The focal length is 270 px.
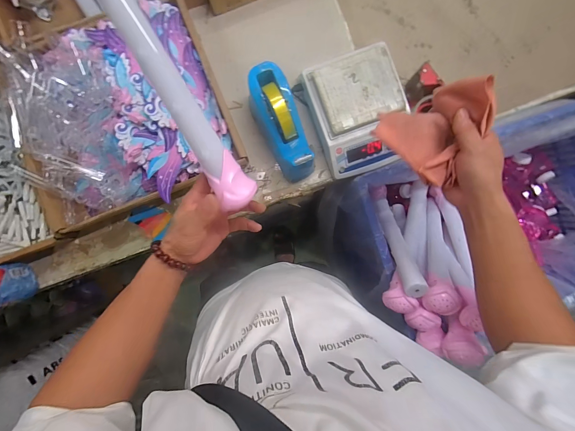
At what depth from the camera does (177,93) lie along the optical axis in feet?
0.84

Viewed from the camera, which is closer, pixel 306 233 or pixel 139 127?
pixel 139 127

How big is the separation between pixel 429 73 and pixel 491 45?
220mm

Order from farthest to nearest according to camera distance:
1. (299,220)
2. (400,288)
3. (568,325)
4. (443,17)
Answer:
(299,220), (443,17), (400,288), (568,325)

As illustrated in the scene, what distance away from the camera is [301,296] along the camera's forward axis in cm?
33.9

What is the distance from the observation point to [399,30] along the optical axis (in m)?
0.58

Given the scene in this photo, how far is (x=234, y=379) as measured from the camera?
25.5 centimetres

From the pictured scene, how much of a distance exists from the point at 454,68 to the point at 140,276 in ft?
2.33

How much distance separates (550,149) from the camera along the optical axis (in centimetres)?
61.3

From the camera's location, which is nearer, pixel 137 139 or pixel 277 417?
pixel 277 417

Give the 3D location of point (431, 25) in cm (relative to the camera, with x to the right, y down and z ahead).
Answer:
(31.4, -41.3, 58.1)

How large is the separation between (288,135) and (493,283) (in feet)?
1.21

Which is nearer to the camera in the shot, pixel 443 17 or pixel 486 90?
pixel 486 90

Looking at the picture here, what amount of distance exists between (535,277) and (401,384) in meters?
0.22

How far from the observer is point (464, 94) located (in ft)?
1.03

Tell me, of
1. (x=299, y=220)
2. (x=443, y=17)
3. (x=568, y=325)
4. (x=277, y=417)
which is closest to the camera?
(x=277, y=417)

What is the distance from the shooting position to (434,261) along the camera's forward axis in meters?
0.49

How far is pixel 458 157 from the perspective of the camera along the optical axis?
326 millimetres

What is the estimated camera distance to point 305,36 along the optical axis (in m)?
0.58

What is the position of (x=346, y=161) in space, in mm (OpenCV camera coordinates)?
(119, -108, 538)

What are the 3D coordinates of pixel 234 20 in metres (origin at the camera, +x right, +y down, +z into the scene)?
(-0.114, -0.424, 0.582)

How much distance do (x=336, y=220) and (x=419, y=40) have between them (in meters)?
0.43

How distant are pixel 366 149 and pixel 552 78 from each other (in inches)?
18.28
